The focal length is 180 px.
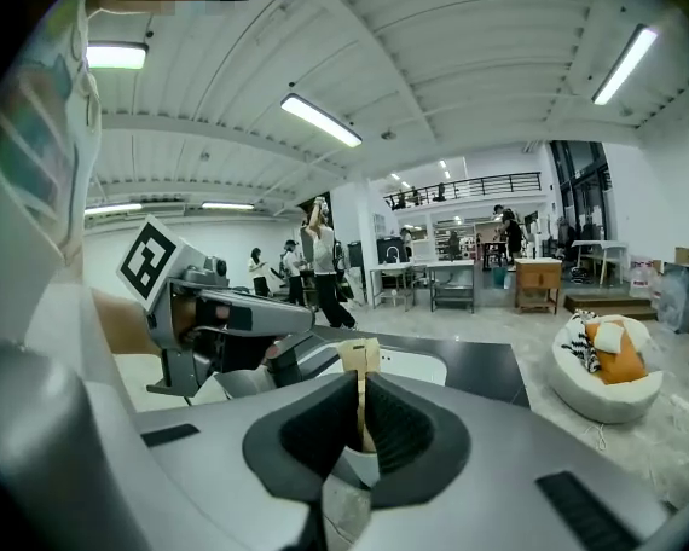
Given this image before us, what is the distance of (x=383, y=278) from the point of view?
3.796 meters

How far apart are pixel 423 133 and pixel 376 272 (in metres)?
2.700

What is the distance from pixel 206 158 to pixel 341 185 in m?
2.681

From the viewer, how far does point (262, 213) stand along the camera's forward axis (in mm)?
5264

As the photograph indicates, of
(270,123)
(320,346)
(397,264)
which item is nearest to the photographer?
(320,346)

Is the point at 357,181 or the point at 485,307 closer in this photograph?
the point at 485,307

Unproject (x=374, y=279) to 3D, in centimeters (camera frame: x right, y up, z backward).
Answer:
(59.8, -8.6, -368.6)

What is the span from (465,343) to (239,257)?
5.701 metres

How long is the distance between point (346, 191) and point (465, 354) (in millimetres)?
4578

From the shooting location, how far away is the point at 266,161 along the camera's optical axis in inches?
117.47

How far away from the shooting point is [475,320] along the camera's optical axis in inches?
86.92

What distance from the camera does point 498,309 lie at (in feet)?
7.694

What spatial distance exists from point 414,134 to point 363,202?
160.4cm

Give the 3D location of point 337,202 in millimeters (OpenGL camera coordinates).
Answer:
(-181, 1812, -4413)

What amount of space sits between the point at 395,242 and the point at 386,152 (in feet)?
5.821

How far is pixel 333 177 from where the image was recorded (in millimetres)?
3856

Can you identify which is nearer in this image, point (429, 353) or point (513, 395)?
point (513, 395)

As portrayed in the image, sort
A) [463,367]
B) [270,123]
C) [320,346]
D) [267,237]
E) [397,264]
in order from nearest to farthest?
[463,367], [320,346], [270,123], [397,264], [267,237]

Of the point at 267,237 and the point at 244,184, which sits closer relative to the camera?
the point at 244,184

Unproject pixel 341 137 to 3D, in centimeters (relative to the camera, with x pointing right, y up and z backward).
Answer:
(-7.0, 184.7, -214.7)

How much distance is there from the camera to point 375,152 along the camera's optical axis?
10.320 feet

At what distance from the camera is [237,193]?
370.5cm

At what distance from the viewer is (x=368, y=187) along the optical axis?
3.648 m
